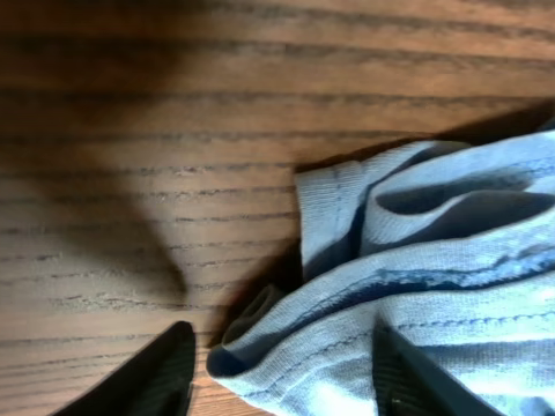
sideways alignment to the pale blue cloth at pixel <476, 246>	right: 4.2 centimetres
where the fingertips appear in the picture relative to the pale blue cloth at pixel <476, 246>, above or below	below
